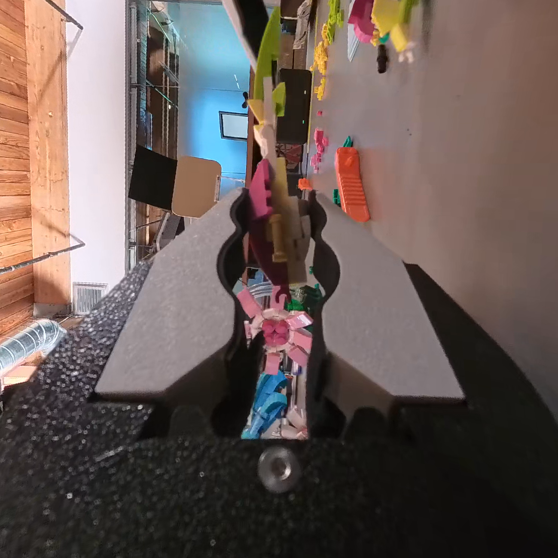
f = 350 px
point (178, 38) camera distance: 352 cm
farther from camera (point (203, 174) vs point (30, 270)): point (30, 270)
depth at point (107, 93): 357 cm
